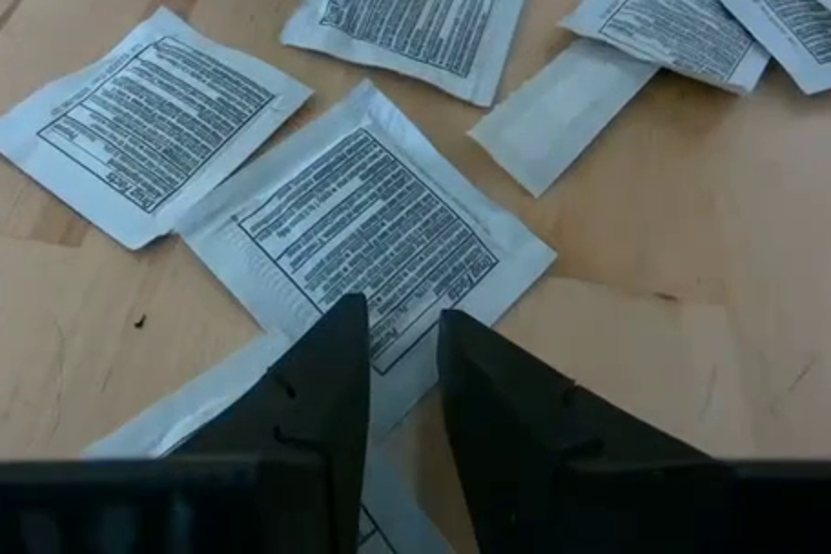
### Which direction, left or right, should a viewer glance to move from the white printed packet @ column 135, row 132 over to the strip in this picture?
right

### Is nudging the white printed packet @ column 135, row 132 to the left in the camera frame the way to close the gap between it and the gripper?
no

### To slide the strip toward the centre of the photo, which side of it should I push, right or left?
right

